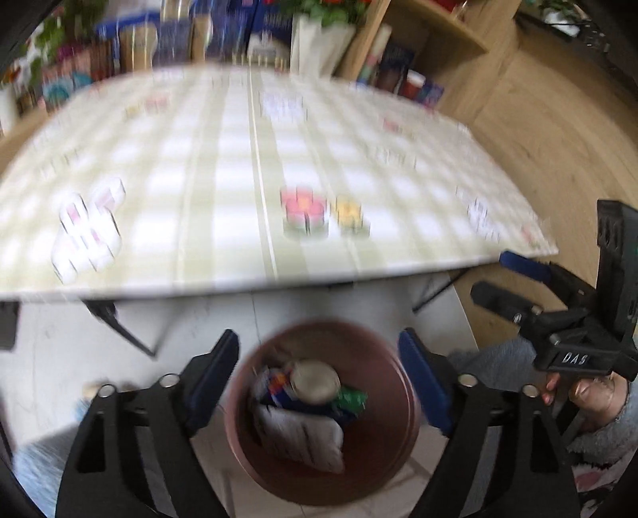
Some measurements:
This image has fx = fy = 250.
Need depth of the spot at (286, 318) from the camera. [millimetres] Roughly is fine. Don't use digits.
Six hundred sixty-eight millimetres
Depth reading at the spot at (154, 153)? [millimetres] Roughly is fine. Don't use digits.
One hundred ninety-eight millimetres
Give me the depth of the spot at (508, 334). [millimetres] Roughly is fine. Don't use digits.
Six hundred seventy millimetres
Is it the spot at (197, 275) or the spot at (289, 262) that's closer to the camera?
The spot at (197, 275)
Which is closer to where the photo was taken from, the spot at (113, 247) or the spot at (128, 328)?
The spot at (113, 247)
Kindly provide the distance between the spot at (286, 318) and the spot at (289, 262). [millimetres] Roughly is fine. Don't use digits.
Five hundred twenty millimetres
